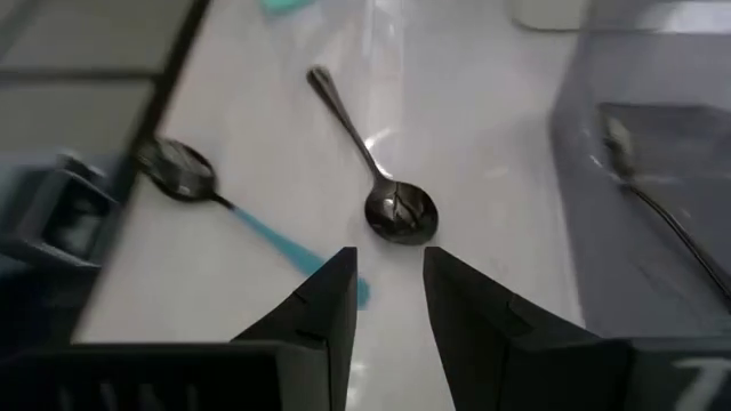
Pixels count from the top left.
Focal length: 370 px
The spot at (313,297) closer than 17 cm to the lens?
Yes.

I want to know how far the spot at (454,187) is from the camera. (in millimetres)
Around 227 mm.

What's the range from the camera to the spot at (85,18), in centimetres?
Around 34.8 cm.

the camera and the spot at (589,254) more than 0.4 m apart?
No.

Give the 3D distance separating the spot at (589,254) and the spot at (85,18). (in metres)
Around 0.458 m.

